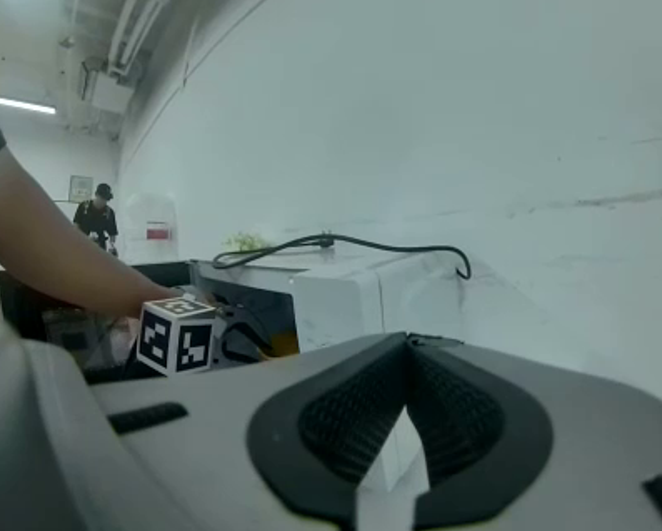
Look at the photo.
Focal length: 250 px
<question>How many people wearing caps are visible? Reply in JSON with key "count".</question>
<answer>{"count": 1}</answer>
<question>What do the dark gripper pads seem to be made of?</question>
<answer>They seem to be made of textured black rubber or soft plastic.</answer>
<question>Estimate depth: the spot at pixel (331, 126). [centimetres]</question>
<answer>62.8</answer>
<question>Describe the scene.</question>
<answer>A gripper with dark textured pads is in the foreground of an indoor space with a large pale wall. Someone's bare arm reaches in from the left near a cube with black-and-white markers, and a black cable lies across a white surface. Farther back, a person in dark clothes and a cap is standing.</answer>
<question>Tell me the distance from the viewpoint to the spot at pixel (357, 283). [centimetres]</question>
<answer>20.0</answer>
